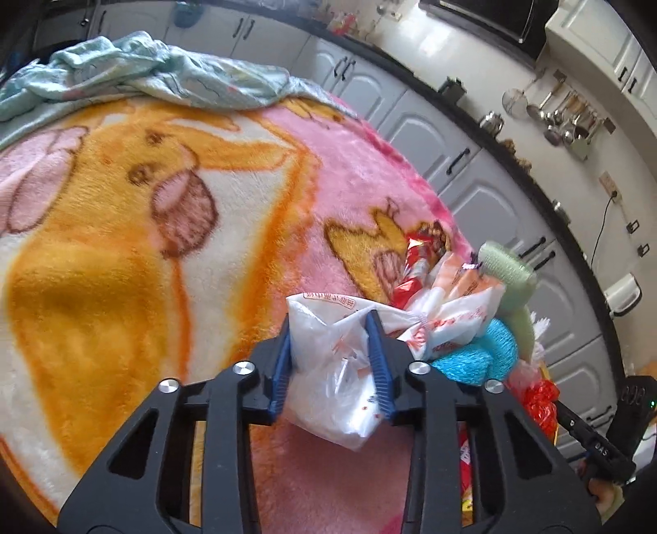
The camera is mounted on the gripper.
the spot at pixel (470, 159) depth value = 29 inches
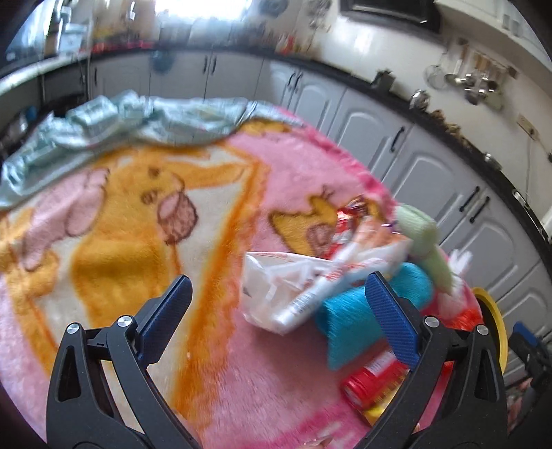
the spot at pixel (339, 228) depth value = 11 inches
